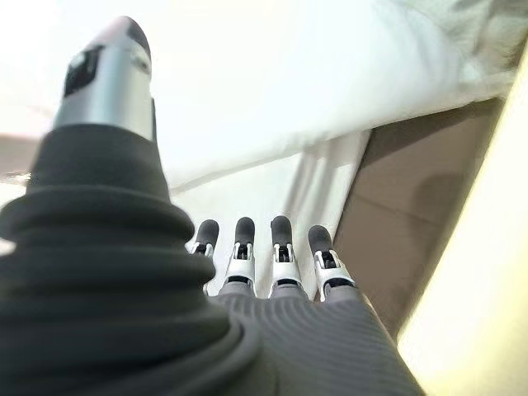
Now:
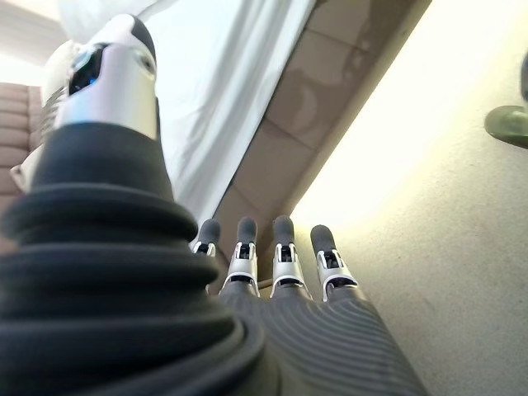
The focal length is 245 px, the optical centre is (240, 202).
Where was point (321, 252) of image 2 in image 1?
on the gripper
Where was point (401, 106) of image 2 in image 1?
[473, 251]
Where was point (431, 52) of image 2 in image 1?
[489, 197]
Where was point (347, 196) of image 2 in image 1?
[436, 353]
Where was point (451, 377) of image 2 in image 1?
out of view
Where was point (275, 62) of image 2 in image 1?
[325, 223]
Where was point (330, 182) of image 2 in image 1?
[410, 333]
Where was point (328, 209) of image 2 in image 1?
[416, 367]
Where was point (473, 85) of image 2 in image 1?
out of view
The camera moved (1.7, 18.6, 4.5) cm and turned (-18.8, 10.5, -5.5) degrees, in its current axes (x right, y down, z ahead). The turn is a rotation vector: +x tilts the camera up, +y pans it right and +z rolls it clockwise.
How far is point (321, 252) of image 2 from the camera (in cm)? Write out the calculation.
Match in image 1: it moves with the camera, so can't triangulate
Depth ≈ 15.5 cm
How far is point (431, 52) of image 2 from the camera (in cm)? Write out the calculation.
Match in image 1: (489, 197)
Lens distortion: too large to triangulate
Depth ≈ 52.6 cm
